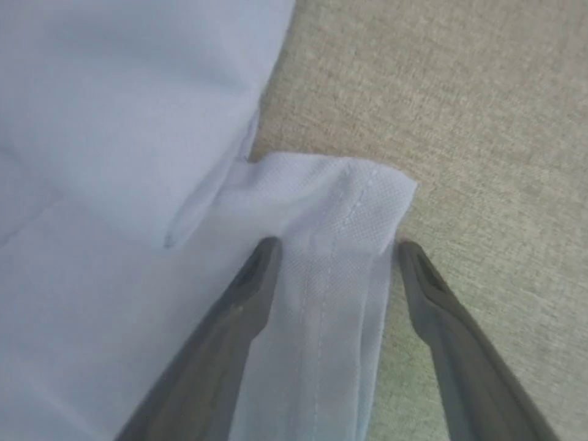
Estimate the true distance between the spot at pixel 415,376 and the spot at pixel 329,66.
10.3 cm
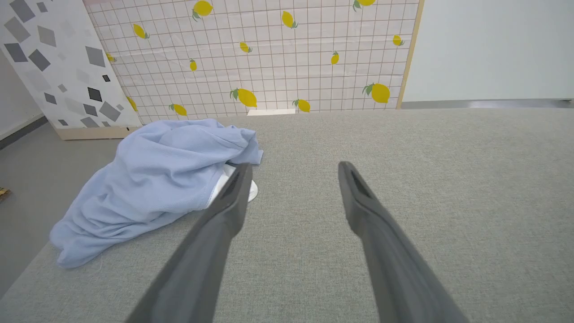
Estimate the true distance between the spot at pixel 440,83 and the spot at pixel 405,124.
91.6 cm
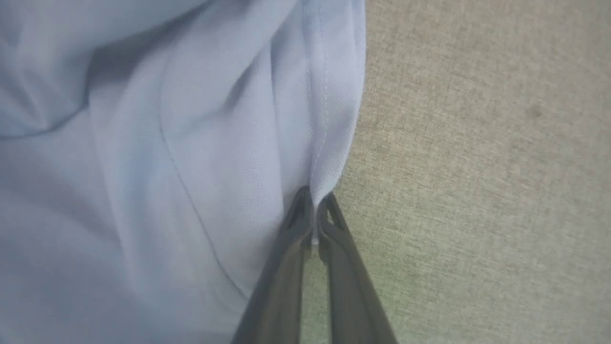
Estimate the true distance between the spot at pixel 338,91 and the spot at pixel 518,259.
11.4 cm
